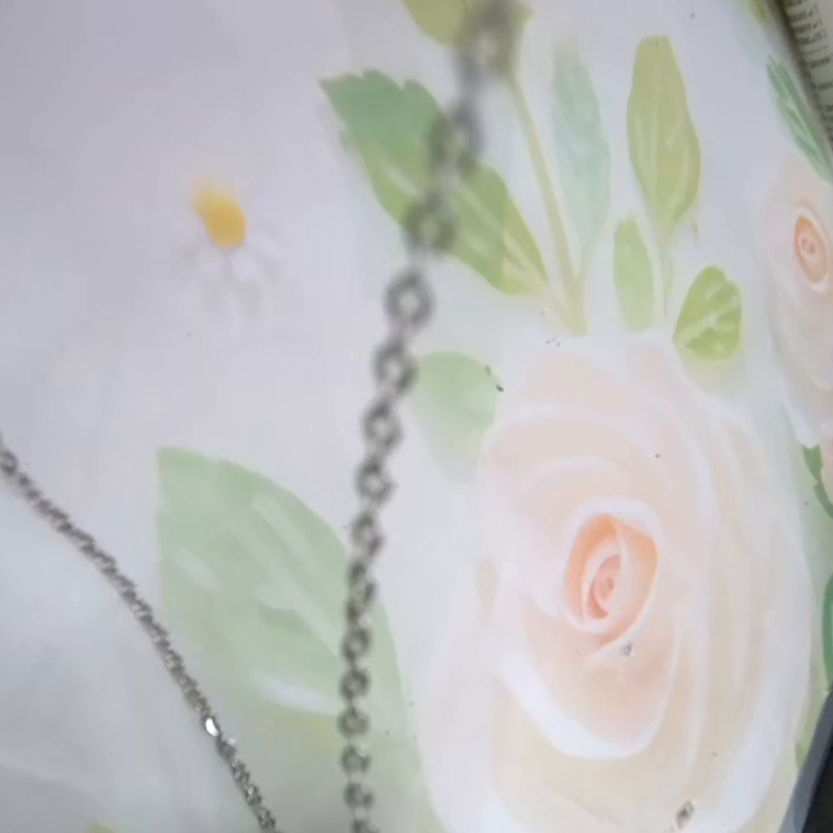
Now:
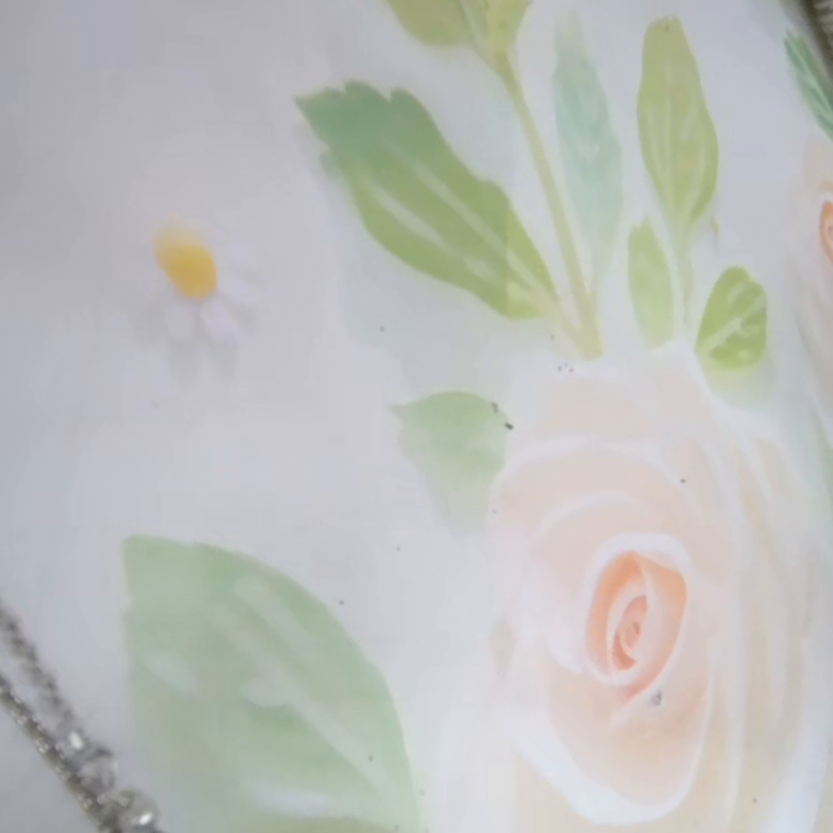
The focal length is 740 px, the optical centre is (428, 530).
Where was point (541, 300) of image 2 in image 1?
[533, 279]
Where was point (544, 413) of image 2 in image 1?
[532, 380]
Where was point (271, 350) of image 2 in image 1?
[291, 299]
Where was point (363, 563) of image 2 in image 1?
[365, 495]
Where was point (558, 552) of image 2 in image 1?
[540, 506]
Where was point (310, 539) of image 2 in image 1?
[319, 468]
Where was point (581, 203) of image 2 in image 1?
[572, 196]
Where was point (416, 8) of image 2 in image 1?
[429, 10]
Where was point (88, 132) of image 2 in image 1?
[140, 94]
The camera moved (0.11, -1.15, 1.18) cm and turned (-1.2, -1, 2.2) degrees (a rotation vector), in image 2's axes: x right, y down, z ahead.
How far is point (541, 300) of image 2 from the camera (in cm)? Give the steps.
In image 1: (533, 279)
Lens distortion: small, but non-square pixels can throw off triangulation
Depth by eye ≈ 13.4 cm
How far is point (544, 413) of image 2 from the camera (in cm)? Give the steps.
In image 1: (532, 380)
Lens distortion: small, but non-square pixels can throw off triangulation
Depth by eye ≈ 13.1 cm
